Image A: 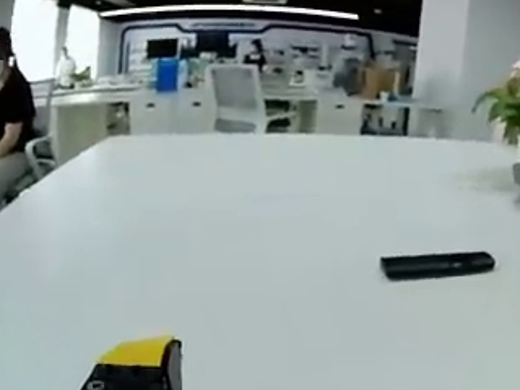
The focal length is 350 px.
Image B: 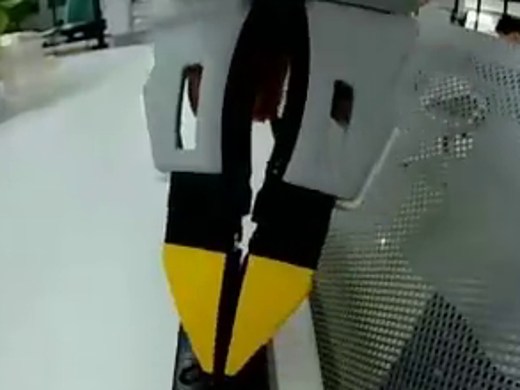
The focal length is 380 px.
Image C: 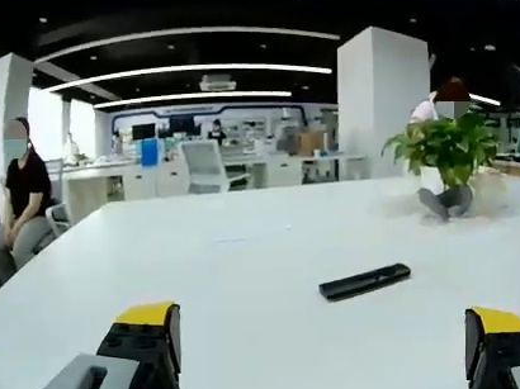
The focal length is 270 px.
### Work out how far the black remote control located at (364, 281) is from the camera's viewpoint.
Approx. 364 mm.

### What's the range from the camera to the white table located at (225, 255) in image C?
Approx. 538 mm.

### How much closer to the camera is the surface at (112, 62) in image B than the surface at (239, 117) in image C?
3966 mm.

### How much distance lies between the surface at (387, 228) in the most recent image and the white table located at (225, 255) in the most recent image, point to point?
Approx. 384 mm.

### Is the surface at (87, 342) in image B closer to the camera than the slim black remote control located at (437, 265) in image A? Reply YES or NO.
YES.

